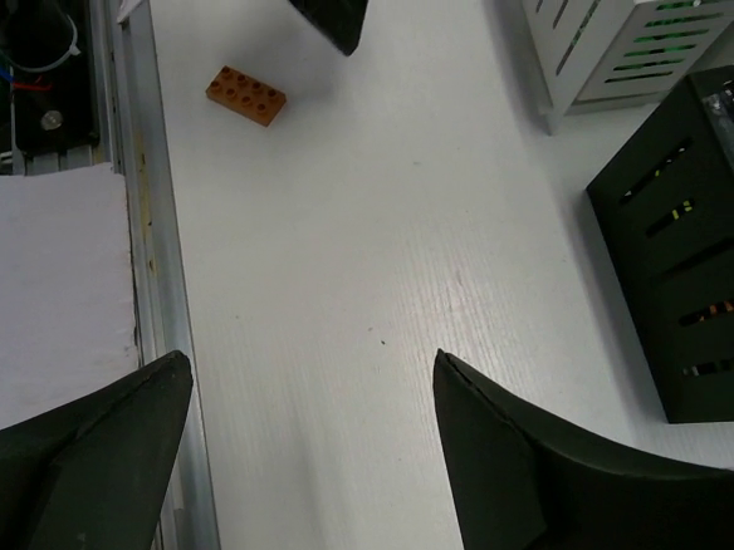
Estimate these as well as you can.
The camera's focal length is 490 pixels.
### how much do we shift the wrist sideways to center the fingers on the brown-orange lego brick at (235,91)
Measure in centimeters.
7.9 centimeters left.

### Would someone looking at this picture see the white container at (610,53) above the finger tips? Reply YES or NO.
YES.

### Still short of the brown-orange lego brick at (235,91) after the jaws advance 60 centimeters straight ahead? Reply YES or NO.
NO.

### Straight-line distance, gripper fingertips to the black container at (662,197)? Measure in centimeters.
Roughly 27.7 centimeters.

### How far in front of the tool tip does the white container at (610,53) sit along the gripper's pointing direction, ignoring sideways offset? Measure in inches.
Roughly 10.1 inches.

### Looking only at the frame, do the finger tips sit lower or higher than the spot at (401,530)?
Higher.

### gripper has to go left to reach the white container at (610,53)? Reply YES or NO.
NO.

